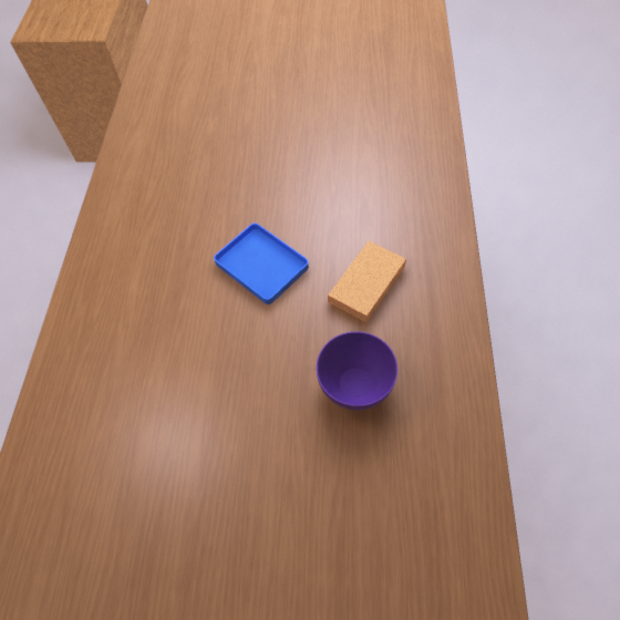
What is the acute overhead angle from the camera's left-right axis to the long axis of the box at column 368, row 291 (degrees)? 56
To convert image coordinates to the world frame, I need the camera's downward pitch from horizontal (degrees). 60
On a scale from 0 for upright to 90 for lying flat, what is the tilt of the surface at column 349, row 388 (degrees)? 89
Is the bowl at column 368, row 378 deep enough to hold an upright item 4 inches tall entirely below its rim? No
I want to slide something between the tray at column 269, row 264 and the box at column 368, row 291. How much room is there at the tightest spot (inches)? 3
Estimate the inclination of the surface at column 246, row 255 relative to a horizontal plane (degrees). 0
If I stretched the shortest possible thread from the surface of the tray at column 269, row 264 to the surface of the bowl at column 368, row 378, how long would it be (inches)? 6
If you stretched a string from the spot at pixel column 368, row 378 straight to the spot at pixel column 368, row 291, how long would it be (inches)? 6
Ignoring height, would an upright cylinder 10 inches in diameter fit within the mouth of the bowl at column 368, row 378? No
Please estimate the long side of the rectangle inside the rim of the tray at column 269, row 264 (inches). 5
